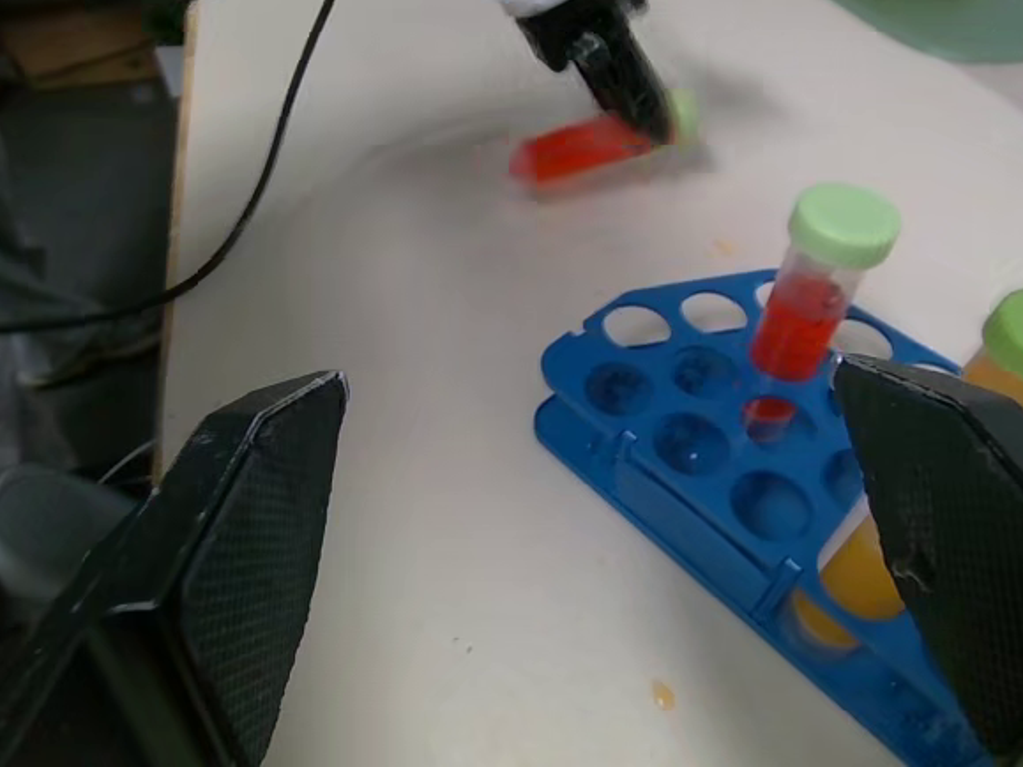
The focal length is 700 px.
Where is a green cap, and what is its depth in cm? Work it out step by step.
Location: (845, 227)
Edge pixels: (793, 209), (892, 242)
Size in the image = √((892 − 793)² + (242 − 209)²) = 104 px
Real size ≈ 3.3 cm
Distance from the camera = focal length × real size / size in the image = 700 × 3.3 / 104 = 22.2 cm
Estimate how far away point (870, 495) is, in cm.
9.1
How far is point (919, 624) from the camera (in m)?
0.079
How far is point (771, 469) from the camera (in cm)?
24.6
